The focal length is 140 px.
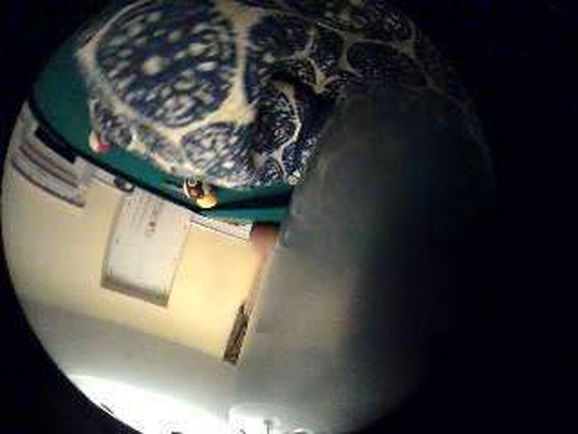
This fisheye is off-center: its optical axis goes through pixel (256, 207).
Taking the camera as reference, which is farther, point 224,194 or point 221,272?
point 221,272

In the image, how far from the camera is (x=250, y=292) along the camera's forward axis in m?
2.424

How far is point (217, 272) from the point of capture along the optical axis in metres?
2.482

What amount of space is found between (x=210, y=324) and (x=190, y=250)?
5.224 feet

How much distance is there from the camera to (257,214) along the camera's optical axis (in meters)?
0.305

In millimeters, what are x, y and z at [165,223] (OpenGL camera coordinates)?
(-1761, -308, -2397)

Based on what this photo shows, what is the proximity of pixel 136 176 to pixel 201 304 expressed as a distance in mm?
2720

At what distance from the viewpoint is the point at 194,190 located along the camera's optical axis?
0.266 m

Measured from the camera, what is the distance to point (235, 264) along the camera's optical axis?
8.349 feet

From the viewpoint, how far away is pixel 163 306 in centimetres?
211.3

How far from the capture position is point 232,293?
2398 millimetres

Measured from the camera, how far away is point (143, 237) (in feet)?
7.192

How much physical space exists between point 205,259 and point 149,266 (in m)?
1.220

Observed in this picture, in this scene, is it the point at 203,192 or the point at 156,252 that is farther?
the point at 156,252

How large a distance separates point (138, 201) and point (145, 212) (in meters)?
0.248

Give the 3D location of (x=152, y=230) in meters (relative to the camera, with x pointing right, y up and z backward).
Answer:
(-1.998, -0.447, -2.282)

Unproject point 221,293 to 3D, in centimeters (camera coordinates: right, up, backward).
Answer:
(-67.6, -167.1, -238.1)

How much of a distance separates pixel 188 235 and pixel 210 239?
18.05 inches

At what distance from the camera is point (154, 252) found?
2.297 metres

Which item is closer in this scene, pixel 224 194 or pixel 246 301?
pixel 224 194

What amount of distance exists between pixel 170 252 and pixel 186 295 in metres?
0.933
